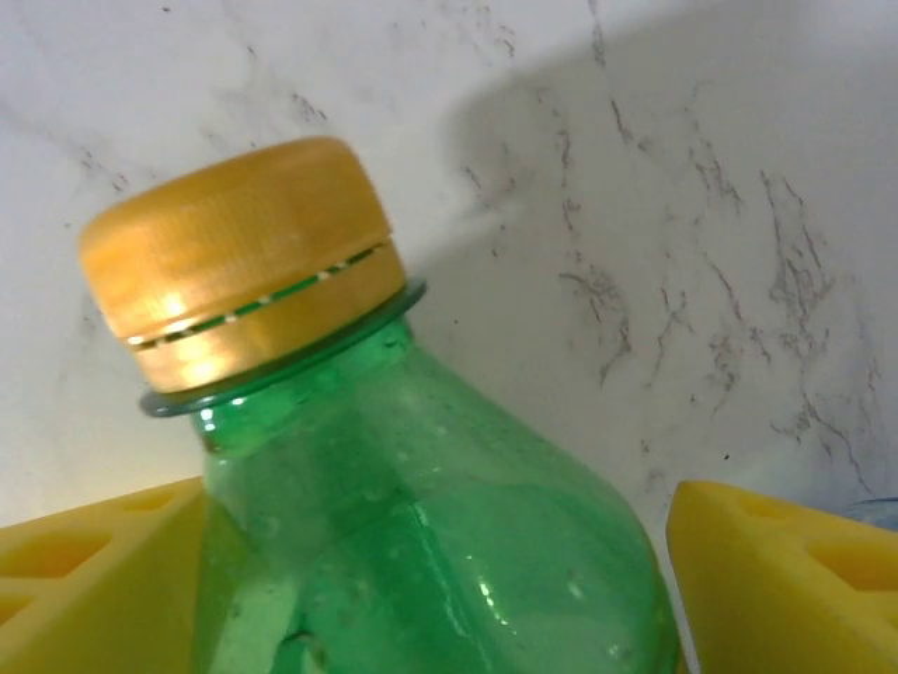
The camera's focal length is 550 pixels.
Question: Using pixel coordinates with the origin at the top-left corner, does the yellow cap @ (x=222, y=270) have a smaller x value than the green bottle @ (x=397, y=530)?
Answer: yes

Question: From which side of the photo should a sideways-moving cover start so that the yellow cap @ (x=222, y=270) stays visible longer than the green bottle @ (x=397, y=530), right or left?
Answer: right

